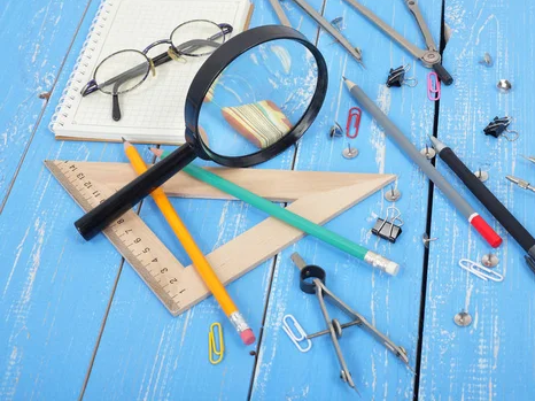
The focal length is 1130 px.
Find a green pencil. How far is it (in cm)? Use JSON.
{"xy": [289, 216], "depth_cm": 69.7}
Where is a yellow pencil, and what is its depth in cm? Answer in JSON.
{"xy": [193, 251], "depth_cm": 68.7}
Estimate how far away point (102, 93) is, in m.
0.779
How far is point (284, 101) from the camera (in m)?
0.727
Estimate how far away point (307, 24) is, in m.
0.819
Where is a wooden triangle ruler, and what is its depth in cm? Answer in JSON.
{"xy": [238, 249], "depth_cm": 69.5}
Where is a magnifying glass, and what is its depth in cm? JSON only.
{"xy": [235, 110], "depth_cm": 70.2}
